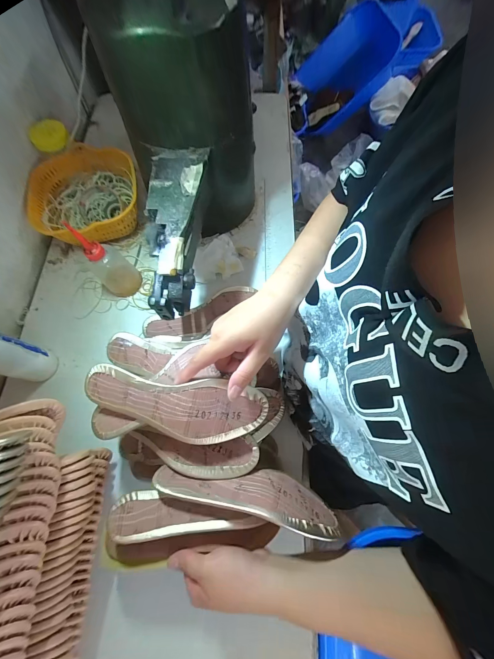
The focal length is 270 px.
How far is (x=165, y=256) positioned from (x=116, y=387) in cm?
17.5

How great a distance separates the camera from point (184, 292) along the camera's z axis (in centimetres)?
36.5

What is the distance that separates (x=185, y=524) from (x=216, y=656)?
8.32 inches

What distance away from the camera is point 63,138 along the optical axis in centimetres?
54.3

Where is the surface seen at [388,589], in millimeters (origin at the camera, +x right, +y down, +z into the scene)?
(141, 258, 264)

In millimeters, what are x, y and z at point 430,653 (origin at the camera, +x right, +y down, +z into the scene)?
(164, 289, 237)

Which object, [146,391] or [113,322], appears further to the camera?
[113,322]

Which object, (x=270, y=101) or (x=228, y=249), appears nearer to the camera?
(x=228, y=249)

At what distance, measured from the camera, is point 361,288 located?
0.731 ft

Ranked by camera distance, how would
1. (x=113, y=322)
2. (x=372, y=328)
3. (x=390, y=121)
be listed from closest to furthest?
(x=372, y=328), (x=113, y=322), (x=390, y=121)

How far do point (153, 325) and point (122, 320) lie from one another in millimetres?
72

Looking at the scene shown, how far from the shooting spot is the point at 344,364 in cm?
23.4

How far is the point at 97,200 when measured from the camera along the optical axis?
1.738ft

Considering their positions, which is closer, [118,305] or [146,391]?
[146,391]

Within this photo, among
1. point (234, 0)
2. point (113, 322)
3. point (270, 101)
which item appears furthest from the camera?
point (270, 101)

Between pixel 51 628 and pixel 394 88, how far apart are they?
2.052m

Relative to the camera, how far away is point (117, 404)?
0.331 meters

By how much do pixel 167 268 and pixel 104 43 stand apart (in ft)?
0.882

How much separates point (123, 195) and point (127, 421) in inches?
17.57

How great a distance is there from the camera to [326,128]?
1.453m

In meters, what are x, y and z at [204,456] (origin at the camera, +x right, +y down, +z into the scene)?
(-0.052, 0.158, 0.335)

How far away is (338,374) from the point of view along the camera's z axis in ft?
0.815

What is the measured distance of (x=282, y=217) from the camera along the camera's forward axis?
601 mm
